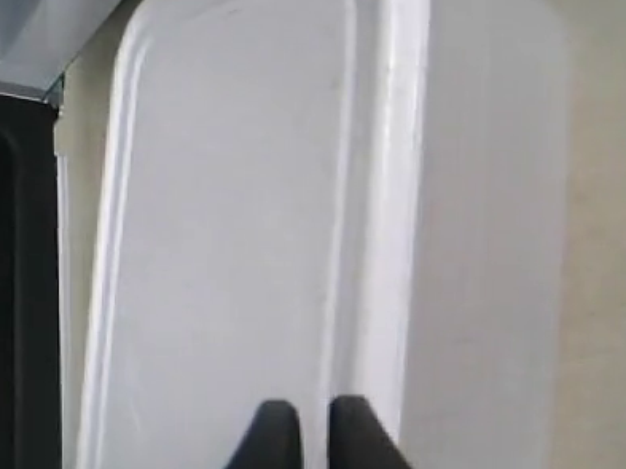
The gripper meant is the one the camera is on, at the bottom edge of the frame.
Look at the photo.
How distant is the white plastic container at <268, 267> from the gripper fingertips?
about 6.0 centimetres

